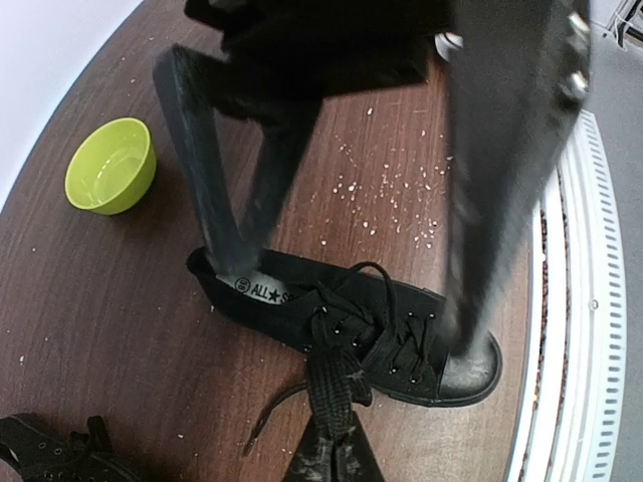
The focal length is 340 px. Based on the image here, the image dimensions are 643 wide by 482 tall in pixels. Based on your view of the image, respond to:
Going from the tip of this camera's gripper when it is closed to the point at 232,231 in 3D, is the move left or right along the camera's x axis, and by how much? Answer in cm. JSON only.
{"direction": "left", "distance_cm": 3.3}

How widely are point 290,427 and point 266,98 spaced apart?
245mm

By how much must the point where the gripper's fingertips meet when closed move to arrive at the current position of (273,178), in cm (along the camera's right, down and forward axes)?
(-2.1, -7.9, 2.6)

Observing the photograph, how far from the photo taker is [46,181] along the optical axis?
0.353 meters

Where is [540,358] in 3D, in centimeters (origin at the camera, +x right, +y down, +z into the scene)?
(19.3, 9.9, 25.9)

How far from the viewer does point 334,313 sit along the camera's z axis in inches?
8.81

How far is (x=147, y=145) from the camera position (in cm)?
29.4

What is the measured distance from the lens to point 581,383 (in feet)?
0.807

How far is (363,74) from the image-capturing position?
4.20 inches

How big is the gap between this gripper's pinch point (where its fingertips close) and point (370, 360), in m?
0.135

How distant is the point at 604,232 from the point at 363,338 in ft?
1.005

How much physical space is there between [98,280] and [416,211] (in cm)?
33.5

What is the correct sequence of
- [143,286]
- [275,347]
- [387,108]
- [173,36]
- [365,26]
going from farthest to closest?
[173,36]
[387,108]
[143,286]
[275,347]
[365,26]

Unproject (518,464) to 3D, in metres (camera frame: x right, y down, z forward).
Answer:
(0.169, 0.190, 0.228)

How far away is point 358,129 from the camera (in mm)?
348

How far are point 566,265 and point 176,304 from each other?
0.385 m

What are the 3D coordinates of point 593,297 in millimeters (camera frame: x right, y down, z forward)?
(269, 47, 272)

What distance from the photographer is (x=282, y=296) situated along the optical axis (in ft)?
0.758

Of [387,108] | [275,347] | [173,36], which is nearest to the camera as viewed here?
[275,347]

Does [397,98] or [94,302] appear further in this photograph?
[397,98]

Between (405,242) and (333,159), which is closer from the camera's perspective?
(405,242)

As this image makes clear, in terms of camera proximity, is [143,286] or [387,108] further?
[387,108]

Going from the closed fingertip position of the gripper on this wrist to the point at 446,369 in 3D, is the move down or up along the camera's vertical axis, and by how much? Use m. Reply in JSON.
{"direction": "down", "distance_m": 0.031}

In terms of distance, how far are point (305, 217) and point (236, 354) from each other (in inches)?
5.50

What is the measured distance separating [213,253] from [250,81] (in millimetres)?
60

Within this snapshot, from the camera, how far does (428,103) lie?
35.9 cm

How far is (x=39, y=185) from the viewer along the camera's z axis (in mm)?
352
